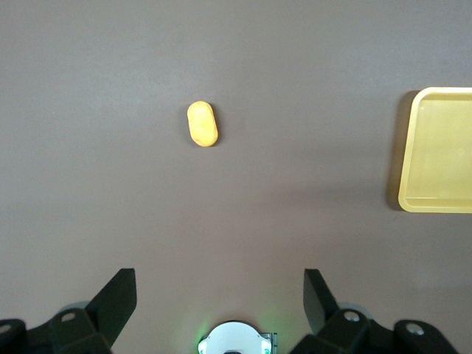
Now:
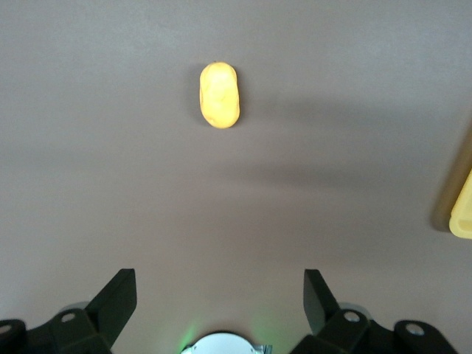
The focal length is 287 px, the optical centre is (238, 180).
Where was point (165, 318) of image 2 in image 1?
[182, 312]
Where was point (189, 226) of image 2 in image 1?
[193, 227]
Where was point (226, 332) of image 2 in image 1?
[236, 321]
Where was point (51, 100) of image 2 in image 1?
[87, 143]
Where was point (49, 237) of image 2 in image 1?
[87, 248]
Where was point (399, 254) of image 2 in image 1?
[367, 234]
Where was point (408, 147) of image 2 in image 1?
[352, 144]
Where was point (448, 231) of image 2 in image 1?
[401, 210]
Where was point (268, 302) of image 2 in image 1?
[265, 289]
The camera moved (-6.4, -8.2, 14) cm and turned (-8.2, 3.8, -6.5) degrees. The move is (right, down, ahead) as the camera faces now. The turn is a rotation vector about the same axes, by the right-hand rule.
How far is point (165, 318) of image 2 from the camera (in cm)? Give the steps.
Same point in image 1: (182, 312)
Lens distortion: small
Without the rotation = (182, 312) rotated by (8.2, -3.8, 6.5) degrees = (153, 259)
Parallax in y = 259 - 318 = -59 px
Pixels from centre = 259 - 180 = 79 px
Depth = (focal length · move down - pixels from centre · move ahead) / parallax = (287 · (-8.2) - 79 · 14) / (-59) = (-2353.4 - 1106) / (-59) = -3459.4 / (-59) = 58.6 cm
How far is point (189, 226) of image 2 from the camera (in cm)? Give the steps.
Same point in image 1: (193, 227)
Lens distortion: small
Without the rotation = (193, 227) rotated by (8.2, -3.8, 6.5) degrees = (171, 179)
Parallax in y = 179 - 226 = -47 px
Pixels from centre = 179 - 180 = -1 px
Depth = (focal length · move down - pixels from centre · move ahead) / parallax = (287 · (-8.2) - (-1) · 14) / (-47) = (-2353.4 - (-14)) / (-47) = -2339.4 / (-47) = 49.8 cm
